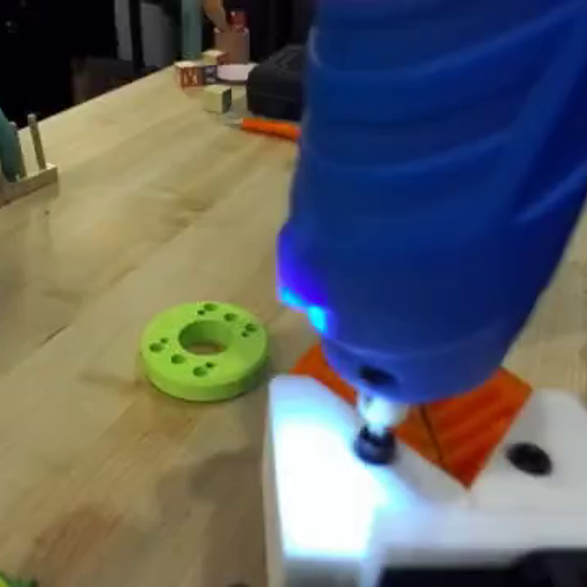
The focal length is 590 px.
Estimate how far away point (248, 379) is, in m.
0.392
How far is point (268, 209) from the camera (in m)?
0.611
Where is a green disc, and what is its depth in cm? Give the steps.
Pixel: (204, 339)
Opposite edges: (141, 351), (266, 351)
Apparent size = 266 - 141 = 125 px
Actual size ~ 8.5 cm
Depth = focal length * actual size / apparent size = 590 * 8.5 / 125 = 40.1 cm
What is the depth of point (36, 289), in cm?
49.1
